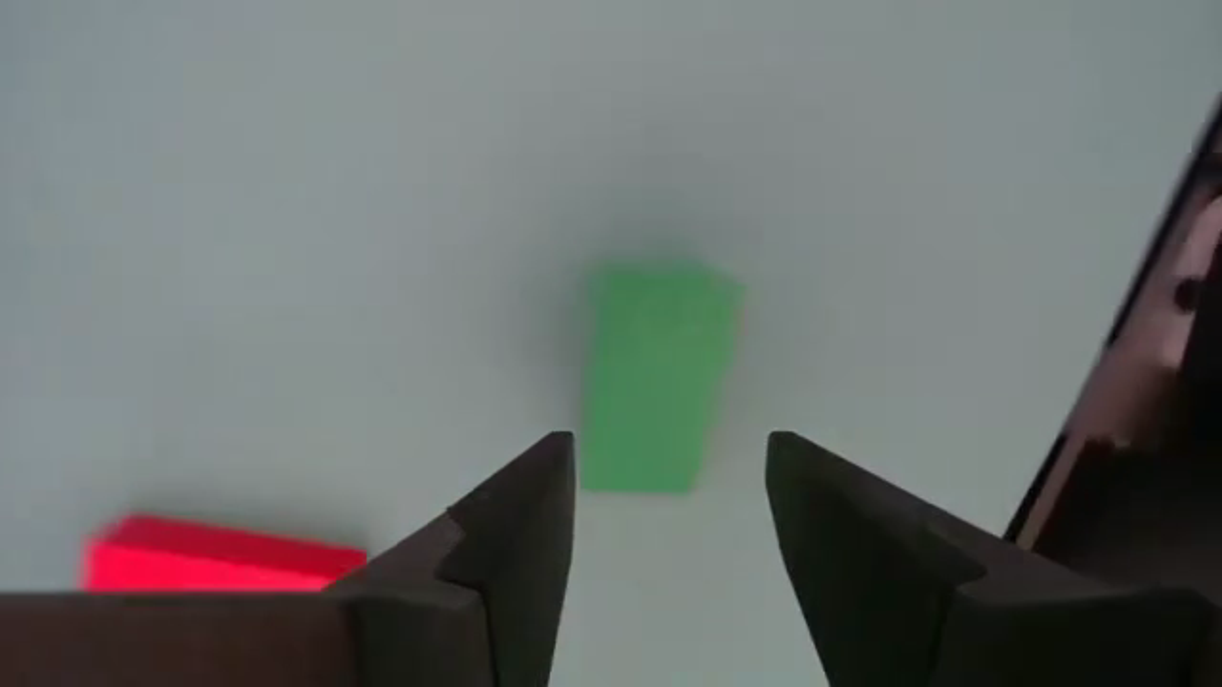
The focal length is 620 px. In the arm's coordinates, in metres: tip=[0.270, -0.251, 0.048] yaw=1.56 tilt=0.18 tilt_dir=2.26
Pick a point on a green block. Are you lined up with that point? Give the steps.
Green block: at (663, 304)
Going straight down, the gripper lands at: (630, 383)
Error right in the picture ~ 0.008 m
Error up in the picture ~ 0.020 m
Picture right, in the arm's axes = (cos(yaw), sin(yaw)) = (cos(1.56), sin(1.56)) = (0.011, 1.000)
Picture up, in the arm's axes = (-sin(yaw), cos(yaw)) = (-1.000, 0.011)
Move = error right * picture right + error up * picture up = 0.008 * (0.011, 1.000) + 0.020 * (-1.000, 0.011) = (-0.020, 0.008) m
New position = tip + move = (0.270, -0.251) + (-0.020, 0.008) = (0.250, -0.243) m
Length of the move = sqrt((-0.020)**2 + 0.008**2) = 0.022 m
Lined up (within 0.02 m)? 0.022 >= 0.02, so no
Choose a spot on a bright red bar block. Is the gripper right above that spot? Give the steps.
Bright red bar block: at (155, 554)
Going straight down, the gripper lands at: (630, 383)
Error right in the picture ~ -0.118 m
Error up in the picture ~ -0.038 m
Picture right, in the arm's axes = (cos(yaw), sin(yaw)) = (cos(1.56), sin(1.56)) = (0.011, 1.000)
Picture up, in the arm's axes = (-sin(yaw), cos(yaw)) = (-1.000, 0.011)
Move = error right * picture right + error up * picture up = -0.118 * (0.011, 1.000) + (-0.038) * (-1.000, 0.011) = (0.037, -0.118) m
New position = tip + move = (0.270, -0.251) + (0.037, -0.118) = (0.307, -0.369) m
Length of the move = sqrt(0.037**2 + (-0.118)**2) = 0.124 m
Lined up (within 0.02 m)? 0.124 >= 0.02, so no
